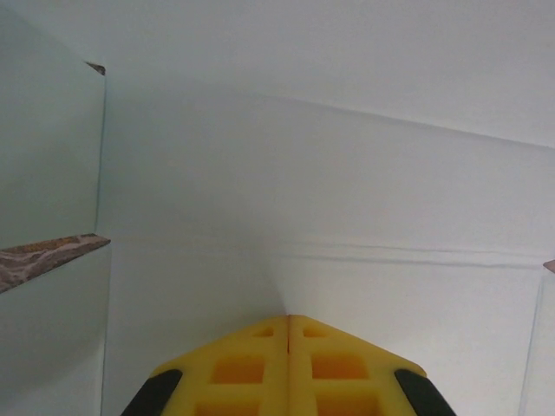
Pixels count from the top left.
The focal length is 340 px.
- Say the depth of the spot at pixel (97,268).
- 0.083 metres.
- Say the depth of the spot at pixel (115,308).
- 0.087 metres.
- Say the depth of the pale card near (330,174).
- 0.096 metres.
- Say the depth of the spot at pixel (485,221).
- 0.112 metres.
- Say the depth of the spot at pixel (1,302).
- 0.070 metres.
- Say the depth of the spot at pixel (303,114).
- 0.092 metres.
